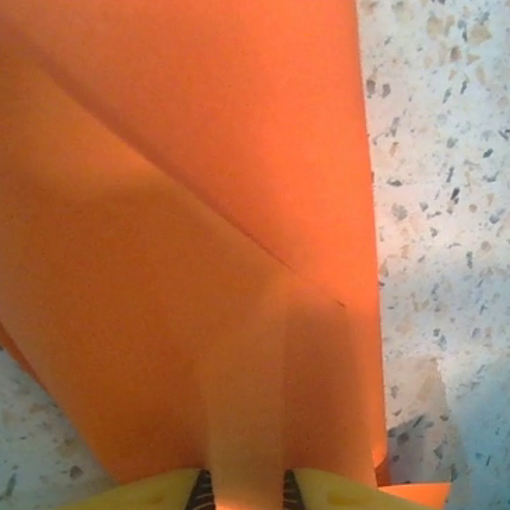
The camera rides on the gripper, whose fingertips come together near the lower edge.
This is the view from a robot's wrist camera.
Which way should I jog the tool to line it up with the orange paper at [140, 168], left or right?
left
In the gripper's own coordinates, how far up or down is the orange paper at [140, 168] from its approach axis (centimetres)? A rough figure will do.
up 5 cm
